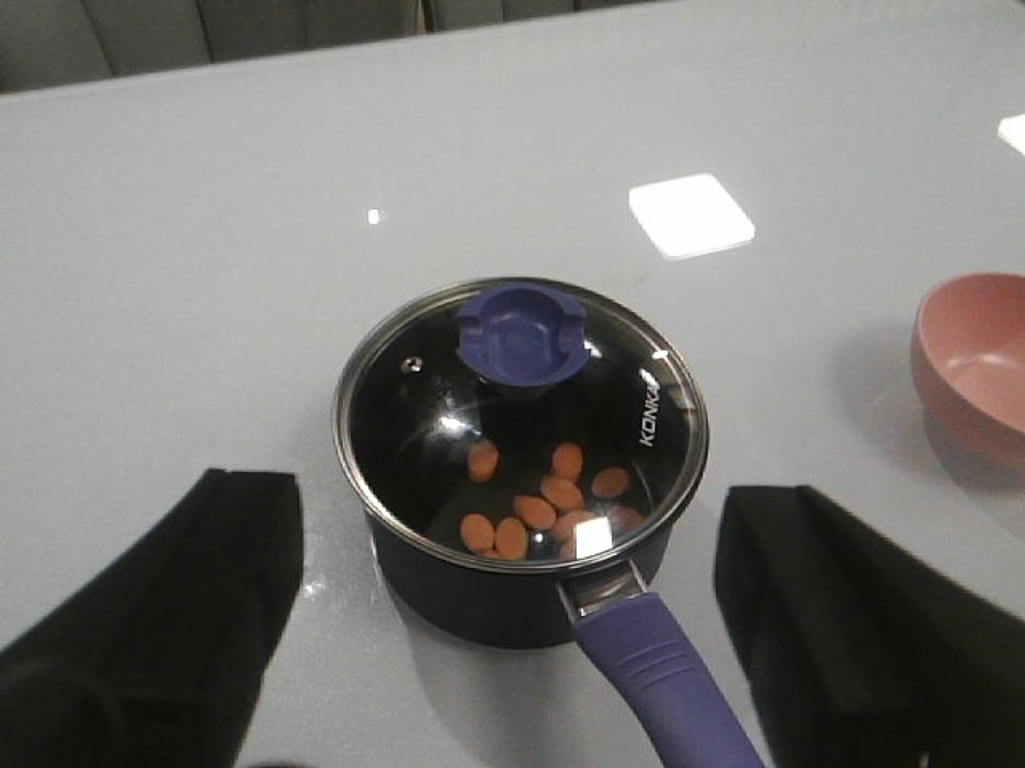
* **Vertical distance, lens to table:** 375 mm
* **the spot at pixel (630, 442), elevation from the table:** 54 mm
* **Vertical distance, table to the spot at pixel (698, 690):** 99 mm
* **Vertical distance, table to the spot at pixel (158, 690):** 298 mm
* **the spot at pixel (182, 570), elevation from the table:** 293 mm
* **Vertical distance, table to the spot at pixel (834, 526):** 295 mm
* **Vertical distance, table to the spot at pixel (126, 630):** 297 mm
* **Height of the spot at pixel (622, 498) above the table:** 16 mm
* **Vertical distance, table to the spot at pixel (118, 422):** 0 mm
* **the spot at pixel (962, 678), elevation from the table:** 306 mm
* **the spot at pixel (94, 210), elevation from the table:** 0 mm
